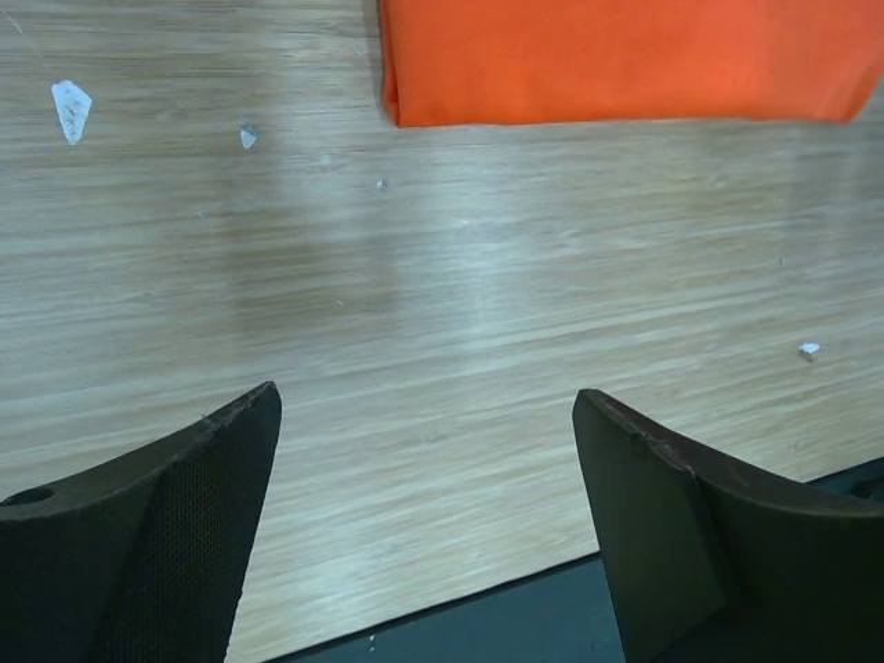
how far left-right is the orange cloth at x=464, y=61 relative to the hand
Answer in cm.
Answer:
Right: 1.1 centimeters.
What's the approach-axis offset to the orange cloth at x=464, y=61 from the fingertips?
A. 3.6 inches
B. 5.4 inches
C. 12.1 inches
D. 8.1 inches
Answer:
A
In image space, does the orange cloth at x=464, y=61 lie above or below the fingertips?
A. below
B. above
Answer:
B
